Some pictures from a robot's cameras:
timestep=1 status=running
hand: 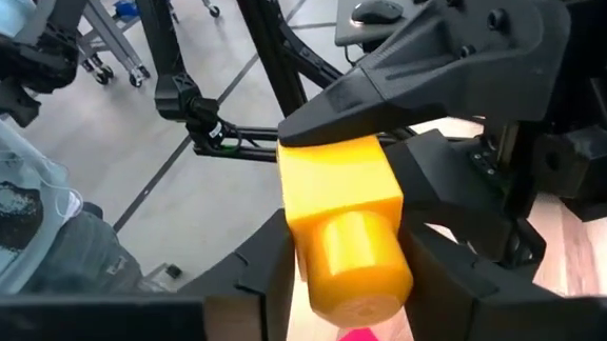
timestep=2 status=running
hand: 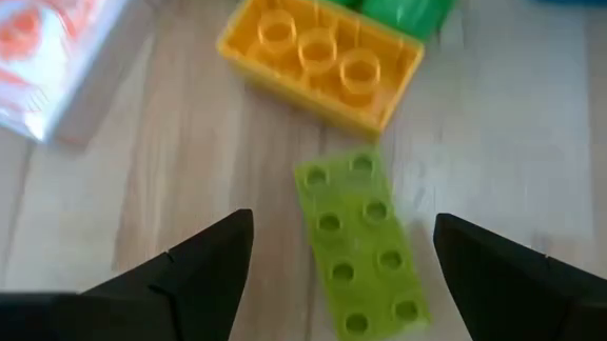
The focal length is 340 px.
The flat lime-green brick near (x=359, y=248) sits 11 cm from the camera.
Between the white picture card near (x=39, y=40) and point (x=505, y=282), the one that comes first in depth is point (x=505, y=282).
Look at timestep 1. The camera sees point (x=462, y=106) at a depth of 10 cm.
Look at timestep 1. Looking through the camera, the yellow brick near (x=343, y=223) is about 9 cm away.
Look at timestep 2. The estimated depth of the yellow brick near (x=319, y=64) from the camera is 11 cm.
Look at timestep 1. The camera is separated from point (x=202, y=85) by 286 cm.
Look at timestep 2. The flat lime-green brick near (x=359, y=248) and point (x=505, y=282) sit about 5 cm from each other.
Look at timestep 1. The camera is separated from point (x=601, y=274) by 37 cm.
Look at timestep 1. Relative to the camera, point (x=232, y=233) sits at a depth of 169 cm.
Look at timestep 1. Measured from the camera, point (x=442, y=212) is 13 cm away.
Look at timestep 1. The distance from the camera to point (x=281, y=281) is 8 cm.
